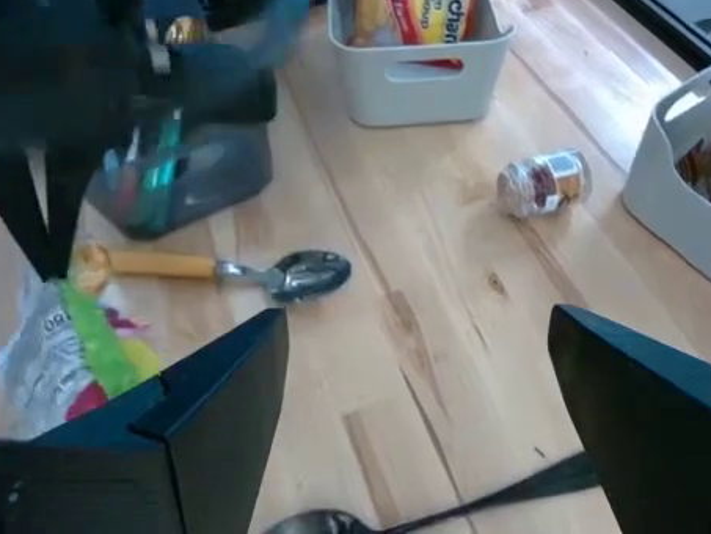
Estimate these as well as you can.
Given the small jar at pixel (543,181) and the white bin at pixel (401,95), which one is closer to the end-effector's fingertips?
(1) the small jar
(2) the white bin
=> (1)
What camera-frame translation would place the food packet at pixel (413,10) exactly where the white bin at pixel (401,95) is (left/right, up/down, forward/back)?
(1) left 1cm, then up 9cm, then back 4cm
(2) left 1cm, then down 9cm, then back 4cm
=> (2)
